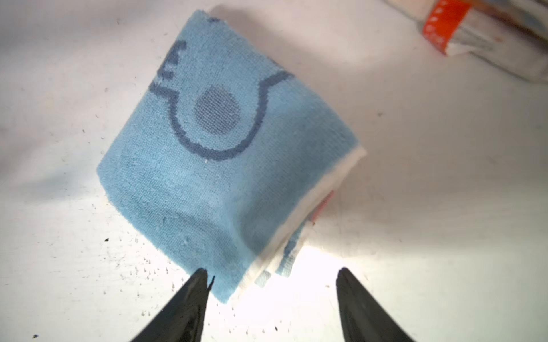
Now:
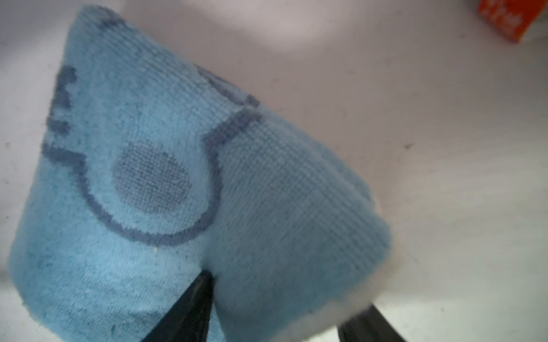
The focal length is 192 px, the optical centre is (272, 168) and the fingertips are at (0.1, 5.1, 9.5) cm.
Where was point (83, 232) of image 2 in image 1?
[162, 142]
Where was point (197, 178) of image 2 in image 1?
[246, 112]
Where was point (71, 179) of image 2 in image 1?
[166, 106]
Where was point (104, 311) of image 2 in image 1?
[160, 206]
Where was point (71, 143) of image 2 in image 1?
[172, 84]
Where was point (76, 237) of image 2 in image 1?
[156, 146]
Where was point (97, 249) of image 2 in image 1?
[166, 157]
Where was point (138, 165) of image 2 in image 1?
[213, 99]
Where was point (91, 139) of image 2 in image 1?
[185, 83]
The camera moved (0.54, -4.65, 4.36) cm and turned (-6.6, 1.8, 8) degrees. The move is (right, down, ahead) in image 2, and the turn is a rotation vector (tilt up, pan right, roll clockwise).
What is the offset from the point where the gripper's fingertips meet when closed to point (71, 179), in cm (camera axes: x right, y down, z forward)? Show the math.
Match in image 1: (166, 106)
Lens distortion: small, but non-square pixels can throw off triangulation
Depth ≈ 8.3 cm
Right of the camera = (x - centre x) * depth / focal length = (71 - 272) * 8.3 / 192 = -8.7 cm
Down from the camera = (y - centre y) * depth / focal length = (179 - 168) * 8.3 / 192 = 0.5 cm
From the fingertips = (right, down, depth) - fingertips = (-8.7, 0.5, 8.3) - (0.1, 5.1, 9.5) = (-8.8, -4.6, -1.2) cm
Between the fingers? no
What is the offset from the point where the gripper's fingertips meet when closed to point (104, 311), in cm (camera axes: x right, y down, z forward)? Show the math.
Match in image 1: (160, 206)
Lens distortion: small
With the camera's turn undone = (160, 206) rotated by (6.6, -1.8, -8) degrees = (159, 199)
Parallax in y = 199 - 311 = -112 px
Pixels from centre = 199 - 168 = 31 px
Depth = (focal length * move down - pixels from centre * move ahead) / parallax = (192 * (-4.65) - 31 * 4.36) / (-112) = (-892.8 - 135.16) / (-112) = -1027.96 / (-112) = 9.2 cm
Right of the camera ≈ -8.0 cm
Down from the camera ≈ 6.4 cm
From the fingertips = (right, down, depth) - fingertips = (-8.0, 6.4, 9.2) - (0.1, 5.1, 9.5) = (-8.1, 1.3, -0.3) cm
Between the fingers? no
